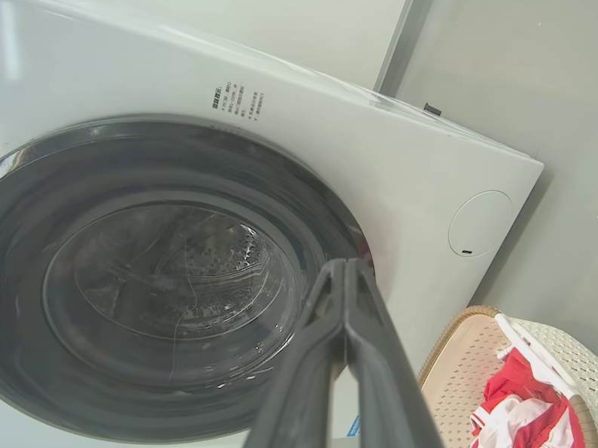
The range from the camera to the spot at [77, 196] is 420 mm.
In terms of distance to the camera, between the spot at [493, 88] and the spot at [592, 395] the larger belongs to the spot at [493, 88].
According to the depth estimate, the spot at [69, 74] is 384 mm from the camera.
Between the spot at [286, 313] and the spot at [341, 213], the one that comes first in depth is the spot at [341, 213].
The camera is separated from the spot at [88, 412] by 527 mm.
